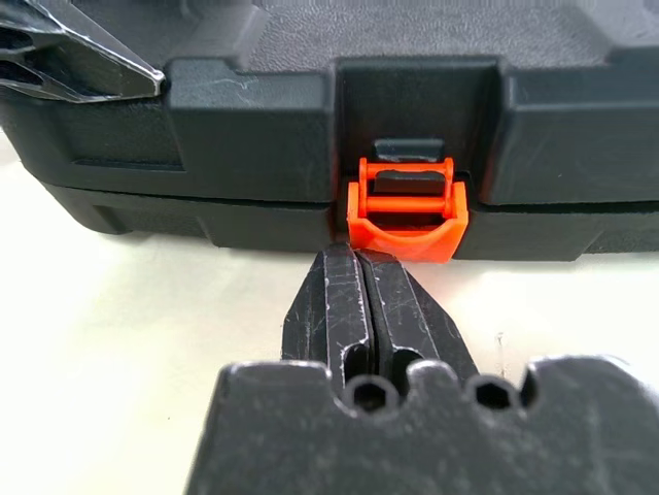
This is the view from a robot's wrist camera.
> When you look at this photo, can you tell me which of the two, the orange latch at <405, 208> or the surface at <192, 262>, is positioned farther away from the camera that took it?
surface at <192, 262>
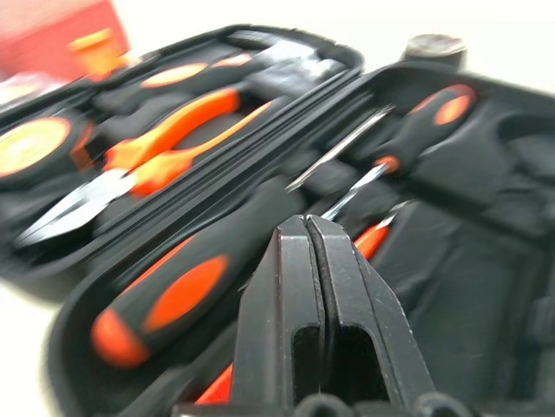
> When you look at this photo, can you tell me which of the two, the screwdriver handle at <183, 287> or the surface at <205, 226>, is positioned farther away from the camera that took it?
surface at <205, 226>
